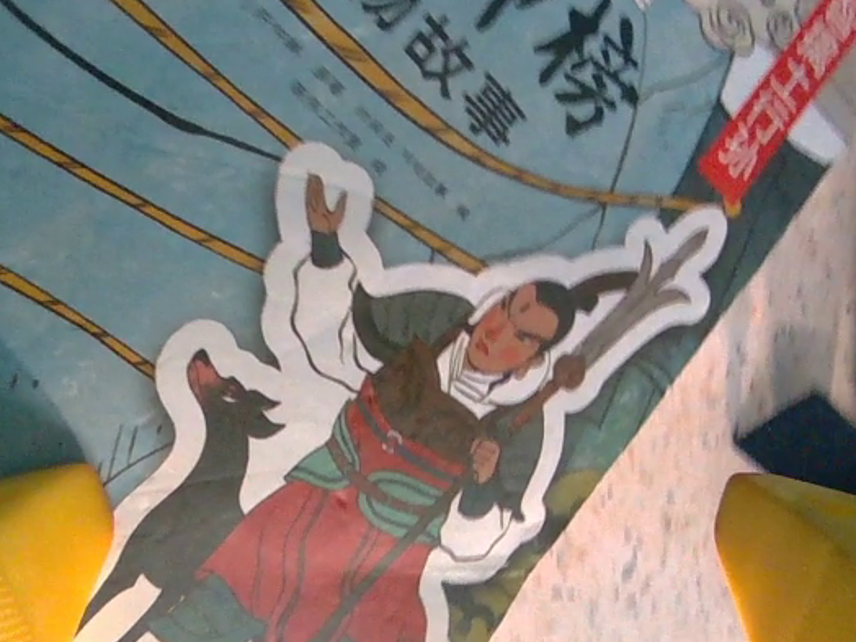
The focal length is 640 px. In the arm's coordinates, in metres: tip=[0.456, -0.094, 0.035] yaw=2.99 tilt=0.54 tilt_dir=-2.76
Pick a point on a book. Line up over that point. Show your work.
Book: pixel (366, 289)
Where the gripper would land: (359, 453)
Gap right in the image ≈ 0.002 m
Gap up in the image ≈ 0.029 m
Image right, in the arm's axes = (cos(yaw), sin(yaw)) = (cos(2.99), sin(2.99)) = (-0.989, 0.151)
Image up, in the arm's axes = (-sin(yaw), cos(yaw)) = (-0.151, -0.989)
Move = gap right × image right + gap up × image up = 0.002 × (-0.989, 0.151) + 0.029 × (-0.151, -0.989) = (-0.006, -0.028) m
Target = tip + move = (0.456, -0.094) + (-0.006, -0.028) = (0.450, -0.122) m
Distance to move = √((-0.006)² + (-0.028)²) = 0.029 m
Lined up before the move (within 0.02 m)? 0.029 ≥ 0.02, so no
